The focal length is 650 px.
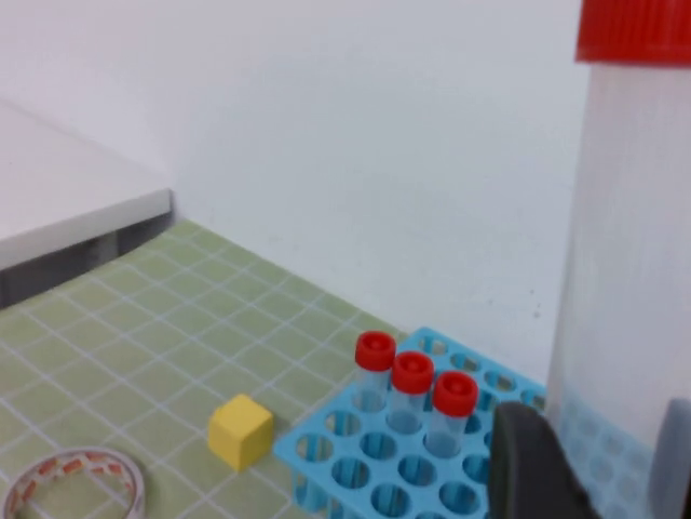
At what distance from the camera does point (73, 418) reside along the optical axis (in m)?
0.552

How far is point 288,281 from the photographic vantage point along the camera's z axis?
2.458 ft

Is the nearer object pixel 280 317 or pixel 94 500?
pixel 94 500

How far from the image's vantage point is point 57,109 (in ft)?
2.893

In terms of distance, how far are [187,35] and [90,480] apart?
17.23 inches

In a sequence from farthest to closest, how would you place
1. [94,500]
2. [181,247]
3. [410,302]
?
[181,247], [410,302], [94,500]

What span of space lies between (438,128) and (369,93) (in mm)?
71

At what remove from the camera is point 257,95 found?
644 mm

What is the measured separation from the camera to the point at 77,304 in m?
0.682

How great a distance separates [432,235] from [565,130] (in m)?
0.153

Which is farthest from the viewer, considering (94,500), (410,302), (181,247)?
(181,247)

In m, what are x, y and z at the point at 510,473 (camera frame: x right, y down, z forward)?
(0.023, 0.027, 0.088)

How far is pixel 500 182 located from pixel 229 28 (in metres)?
0.307

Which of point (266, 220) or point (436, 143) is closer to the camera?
point (436, 143)

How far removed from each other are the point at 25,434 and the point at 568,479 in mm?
539

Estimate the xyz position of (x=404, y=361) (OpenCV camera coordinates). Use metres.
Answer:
(0.051, 0.069, 0.493)

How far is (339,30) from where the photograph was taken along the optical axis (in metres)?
0.552

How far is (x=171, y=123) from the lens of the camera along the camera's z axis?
74.6 centimetres

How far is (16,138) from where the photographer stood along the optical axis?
0.907m

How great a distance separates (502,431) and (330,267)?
574 millimetres

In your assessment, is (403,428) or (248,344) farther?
(248,344)

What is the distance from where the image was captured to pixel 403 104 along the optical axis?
21.38 inches

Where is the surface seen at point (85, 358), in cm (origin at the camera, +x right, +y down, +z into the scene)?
(-23.4, 8.3, 61.5)
